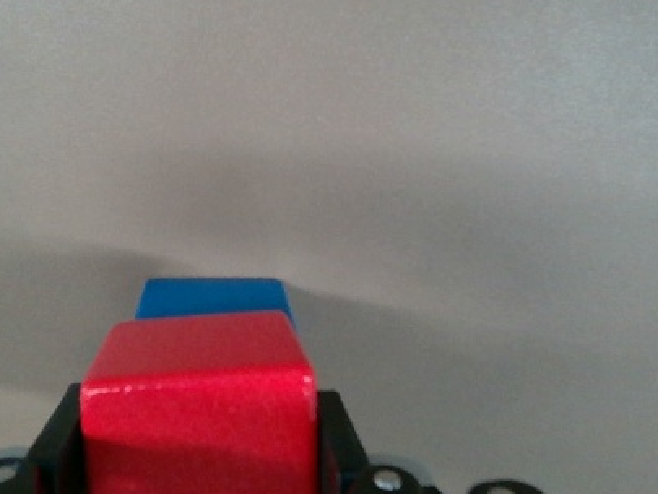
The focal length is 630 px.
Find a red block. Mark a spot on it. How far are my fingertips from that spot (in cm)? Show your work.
Where the fingertips would meet: at (211, 421), depth ≈ 16.4 cm
Red block: at (200, 405), depth ≈ 13.1 cm
Forward = object depth − fingertip depth = 13.1 − 16.4 = -3.3 cm
Right of the fingertips ≈ 0.0 cm
Down from the fingertips ≈ -1.5 cm
Straight-line distance = √(forward² + right² + down²) = √((-3.3)² + 0.0² + (-1.5)²) = 3.6 cm
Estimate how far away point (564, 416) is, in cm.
24.7
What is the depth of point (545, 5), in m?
0.212
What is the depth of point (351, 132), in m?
0.218
